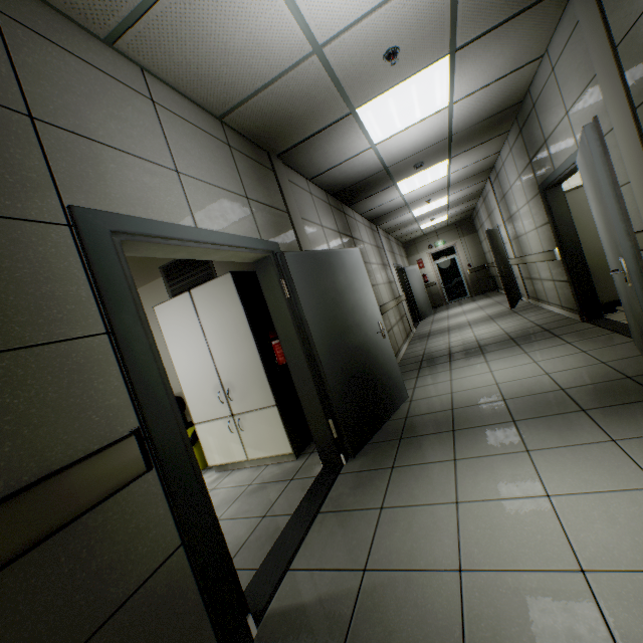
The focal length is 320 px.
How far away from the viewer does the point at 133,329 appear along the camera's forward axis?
1.48 m

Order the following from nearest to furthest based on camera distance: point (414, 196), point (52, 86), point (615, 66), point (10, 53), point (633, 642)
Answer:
point (633, 642)
point (10, 53)
point (52, 86)
point (615, 66)
point (414, 196)

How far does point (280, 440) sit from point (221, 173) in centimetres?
263

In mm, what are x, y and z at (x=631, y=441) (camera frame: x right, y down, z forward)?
(1964, 761, 2037)

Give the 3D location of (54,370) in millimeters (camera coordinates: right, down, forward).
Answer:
(-980, 179, 1182)

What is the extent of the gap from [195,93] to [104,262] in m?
1.77

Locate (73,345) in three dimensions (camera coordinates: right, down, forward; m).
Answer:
(-0.97, 0.09, 1.26)

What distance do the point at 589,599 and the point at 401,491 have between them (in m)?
1.17

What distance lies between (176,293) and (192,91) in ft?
8.54

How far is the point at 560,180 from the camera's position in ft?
14.0

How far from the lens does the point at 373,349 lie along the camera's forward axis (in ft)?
12.3

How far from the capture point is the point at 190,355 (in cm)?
372

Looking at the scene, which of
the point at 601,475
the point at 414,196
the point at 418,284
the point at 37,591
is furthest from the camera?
the point at 418,284

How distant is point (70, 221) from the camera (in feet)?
4.58

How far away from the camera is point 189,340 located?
3689 mm

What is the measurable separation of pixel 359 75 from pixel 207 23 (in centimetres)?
141

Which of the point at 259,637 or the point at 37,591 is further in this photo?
the point at 259,637

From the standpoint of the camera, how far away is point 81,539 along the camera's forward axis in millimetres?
1106

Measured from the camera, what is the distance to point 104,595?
1117mm

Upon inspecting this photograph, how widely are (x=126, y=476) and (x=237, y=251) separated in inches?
66.4

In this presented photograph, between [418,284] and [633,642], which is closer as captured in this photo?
[633,642]

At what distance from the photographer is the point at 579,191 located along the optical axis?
4.72 meters

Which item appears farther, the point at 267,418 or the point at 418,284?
the point at 418,284
